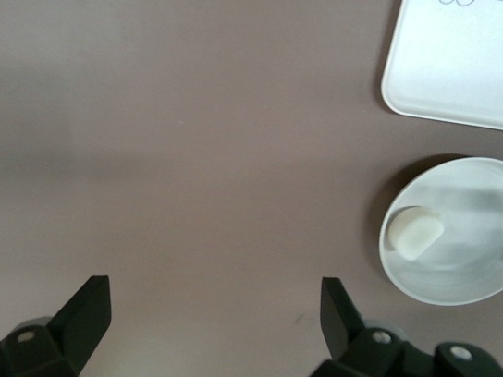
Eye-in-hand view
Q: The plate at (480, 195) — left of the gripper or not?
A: no
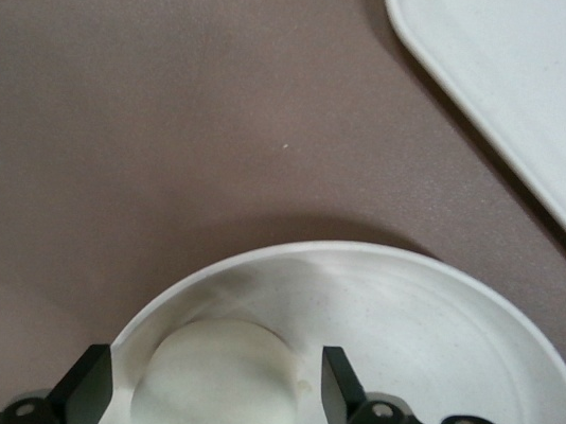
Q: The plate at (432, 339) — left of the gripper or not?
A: no
